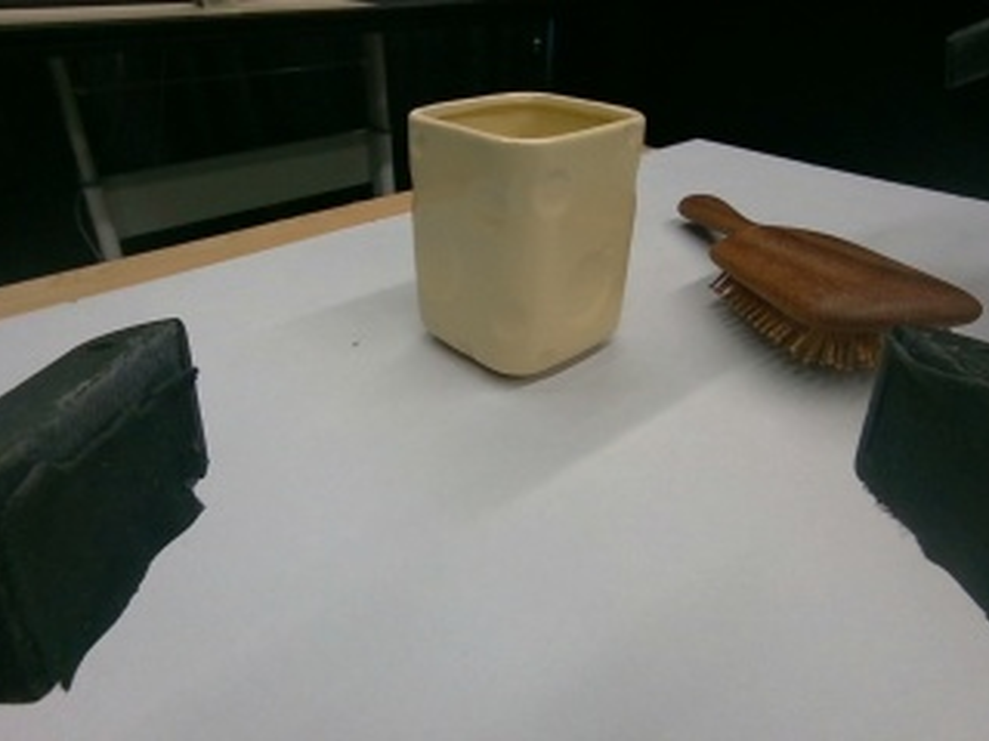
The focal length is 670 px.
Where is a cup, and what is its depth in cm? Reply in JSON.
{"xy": [523, 159], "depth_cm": 24.9}
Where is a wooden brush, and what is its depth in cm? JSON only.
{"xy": [820, 291], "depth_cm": 28.7}
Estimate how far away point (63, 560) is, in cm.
6.3
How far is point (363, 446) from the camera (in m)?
0.268
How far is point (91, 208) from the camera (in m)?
1.446
